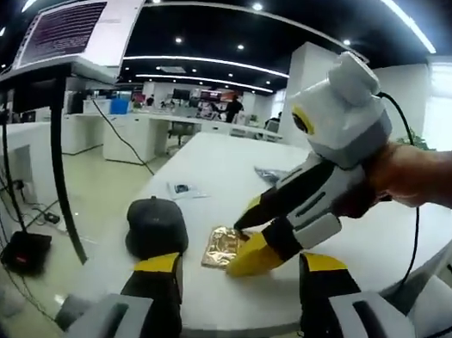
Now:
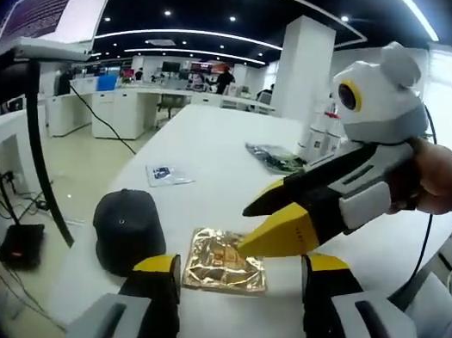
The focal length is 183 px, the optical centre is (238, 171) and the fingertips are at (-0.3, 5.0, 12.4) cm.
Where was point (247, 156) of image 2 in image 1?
[256, 178]
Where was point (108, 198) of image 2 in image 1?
[139, 202]
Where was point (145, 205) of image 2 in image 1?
[173, 210]
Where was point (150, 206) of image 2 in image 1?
[176, 211]
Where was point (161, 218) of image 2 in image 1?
[185, 220]
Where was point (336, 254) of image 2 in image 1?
[332, 253]
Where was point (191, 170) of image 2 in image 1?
[207, 188]
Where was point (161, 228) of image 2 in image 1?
[185, 227]
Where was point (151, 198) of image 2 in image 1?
[176, 205]
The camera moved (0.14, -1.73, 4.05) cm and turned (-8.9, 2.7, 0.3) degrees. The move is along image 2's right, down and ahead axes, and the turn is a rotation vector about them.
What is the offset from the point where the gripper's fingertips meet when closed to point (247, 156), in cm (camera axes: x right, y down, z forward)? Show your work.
In image 1: (256, 178)
Lens distortion: small
With the camera's turn undone = (256, 178) rotated by (8.9, -2.7, -0.3) degrees = (247, 149)
Parallax in y = 149 - 156 = -7 px, too small to triangulate
Depth ≈ 35.7 cm
Right of the camera = (x - centre x) * depth / focal length = (247 - 238) * 35.7 / 183 = 1.8 cm
Down from the camera = (y - centre y) * depth / focal length = (156 - 171) * 35.7 / 183 = -2.9 cm
Offset = (right, down, depth) - fingertips = (1.8, -2.9, 35.7) - (-0.3, 5.0, 12.4) = (2.1, -7.9, 23.3) cm
If I closed now, would that point be between the fingertips? no
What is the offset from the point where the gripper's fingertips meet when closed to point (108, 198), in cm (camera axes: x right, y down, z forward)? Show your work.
In image 1: (139, 202)
Lens distortion: large, but it mostly cancels out here
With the camera's turn undone = (139, 202) rotated by (8.9, -2.7, -0.3) degrees = (129, 174)
Parallax in y = 174 - 198 = -24 px
Pixels from centre = 174 - 171 = 3 px
Depth = (focal length * move down - pixels from centre * move ahead) / parallax = (183 * (-1.73) - 3 * 4.05) / (-24) = (-316.59 - 12.15) / (-24) = -328.74 / (-24) = 13.7 cm
Right of the camera ≈ -12.1 cm
Down from the camera ≈ 2.5 cm
Offset = (right, down, depth) - fingertips = (-12.1, 2.5, 13.7) - (-0.3, 5.0, 12.4) = (-11.8, -2.5, 1.3) cm
If I closed now, would that point be between the fingertips? no
